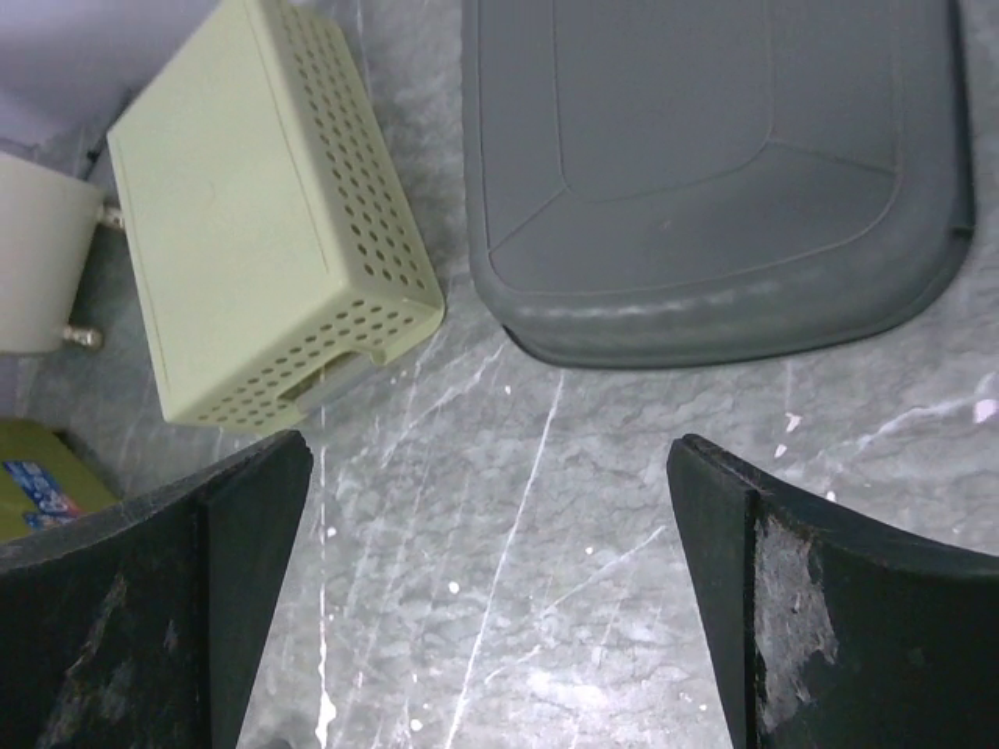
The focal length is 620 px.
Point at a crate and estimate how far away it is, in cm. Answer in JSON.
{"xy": [286, 280], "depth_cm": 37.6}
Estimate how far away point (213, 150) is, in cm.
42.8
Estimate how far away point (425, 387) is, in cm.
41.9
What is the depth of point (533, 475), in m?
0.37
